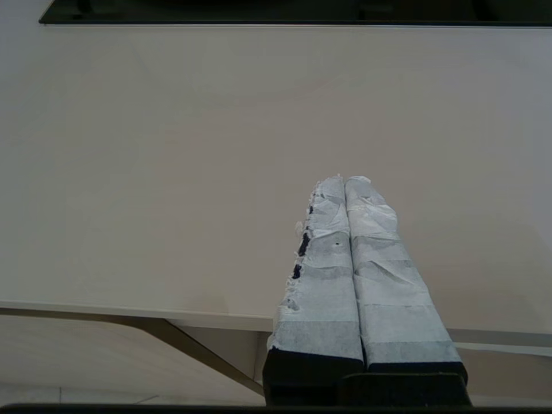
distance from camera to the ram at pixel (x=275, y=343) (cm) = no ram visible
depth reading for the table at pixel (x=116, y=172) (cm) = 29
